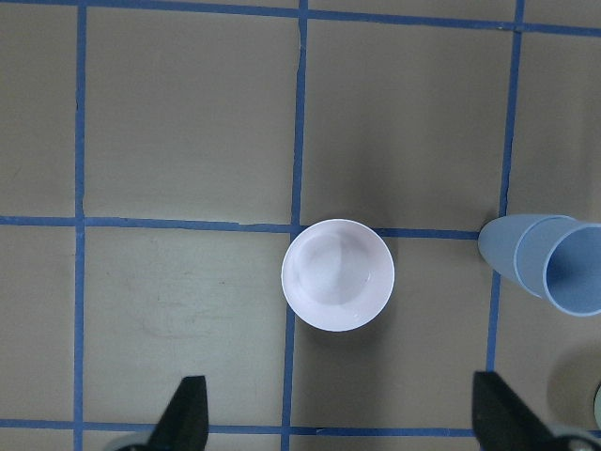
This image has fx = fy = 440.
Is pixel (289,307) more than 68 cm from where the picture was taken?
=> no
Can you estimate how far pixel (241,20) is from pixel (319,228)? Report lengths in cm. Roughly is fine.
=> 23 cm
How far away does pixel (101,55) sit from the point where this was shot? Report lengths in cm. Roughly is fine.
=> 46 cm
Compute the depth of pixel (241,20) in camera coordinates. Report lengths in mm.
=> 457 mm
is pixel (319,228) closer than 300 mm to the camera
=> no
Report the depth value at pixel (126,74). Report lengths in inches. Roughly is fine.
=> 18 in
